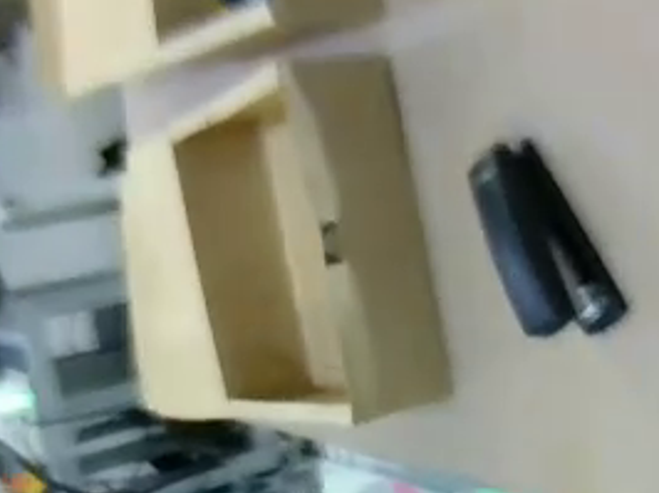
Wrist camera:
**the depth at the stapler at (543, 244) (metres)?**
0.482 m, roughly.

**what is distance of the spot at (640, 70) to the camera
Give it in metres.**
Roughly 0.449 m.

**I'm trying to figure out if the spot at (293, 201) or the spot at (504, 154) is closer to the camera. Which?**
The spot at (504, 154) sits closer.

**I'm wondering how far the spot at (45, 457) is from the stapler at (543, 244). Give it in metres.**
They're about 2.023 m apart.

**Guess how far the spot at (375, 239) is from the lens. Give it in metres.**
About 0.593 m from the camera.

